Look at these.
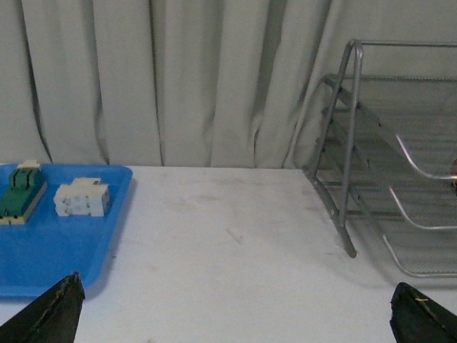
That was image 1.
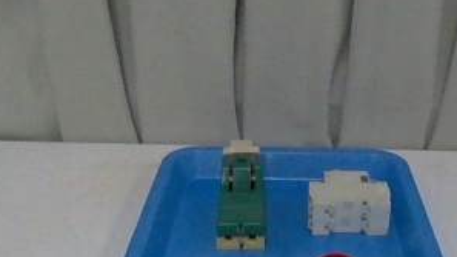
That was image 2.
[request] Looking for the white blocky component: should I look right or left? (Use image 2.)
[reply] right
